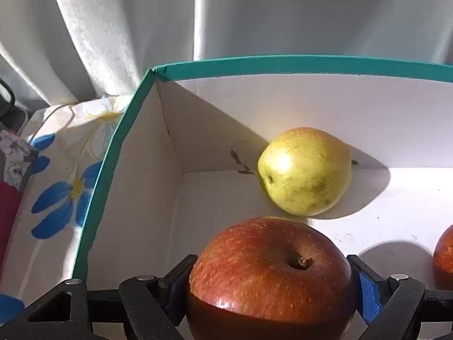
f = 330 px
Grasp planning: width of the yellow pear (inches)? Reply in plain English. Measured across, the yellow pear comes to 2.4 inches.
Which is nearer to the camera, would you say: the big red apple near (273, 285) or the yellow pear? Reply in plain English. From the camera's viewpoint, the closer of the big red apple near (273, 285) and the yellow pear is the big red apple.
